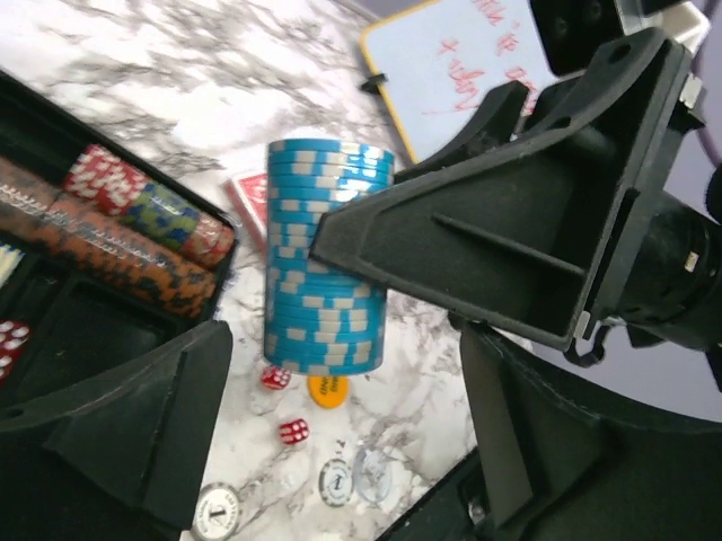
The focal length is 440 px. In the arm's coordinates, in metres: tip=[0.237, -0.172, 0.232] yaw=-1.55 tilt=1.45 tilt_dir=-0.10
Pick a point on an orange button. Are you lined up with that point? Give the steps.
Orange button: at (327, 390)
Spot straight below the gripper: (344, 331)
Offset right in the picture ~ 0.179 m, ignoring height (the point only appears left of the landing spot because of the viewpoint)
Offset up in the picture ~ 0.058 m, ignoring height (the point only appears below the landing spot because of the viewpoint)
Picture right, in the arm's axes = (cos(yaw), sin(yaw)) = (cos(-1.55), sin(-1.55)) = (0.021, -1.000)
Picture up, in the arm's axes = (-sin(yaw), cos(yaw)) = (1.000, 0.021)
Move = offset right * picture right + offset up * picture up = 0.179 * (0.021, -1.000) + 0.058 * (1.000, 0.021) = (0.062, -0.178) m
Target = tip + move = (0.237, -0.172) + (0.062, -0.178) = (0.299, -0.350) m
Distance to move = sqrt(0.062**2 + (-0.178)**2) = 0.188 m
Lined up (within 0.02 m)? 0.188 >= 0.02, so no
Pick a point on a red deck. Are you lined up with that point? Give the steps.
Red deck: at (251, 197)
Spot straight below the gripper: (344, 331)
Offset right in the picture ~ 0.059 m, ignoring height (the point only appears left of the landing spot because of the viewpoint)
Offset up in the picture ~ 0.212 m
Picture right, in the arm's axes = (cos(yaw), sin(yaw)) = (cos(-1.55), sin(-1.55)) = (0.021, -1.000)
Picture up, in the arm's axes = (-sin(yaw), cos(yaw)) = (1.000, 0.021)
Move = offset right * picture right + offset up * picture up = 0.059 * (0.021, -1.000) + 0.212 * (1.000, 0.021) = (0.213, -0.055) m
Target = tip + move = (0.237, -0.172) + (0.213, -0.055) = (0.450, -0.227) m
Distance to move = sqrt(0.213**2 + (-0.055)**2) = 0.220 m
Lined up (within 0.02 m)? 0.220 >= 0.02, so no
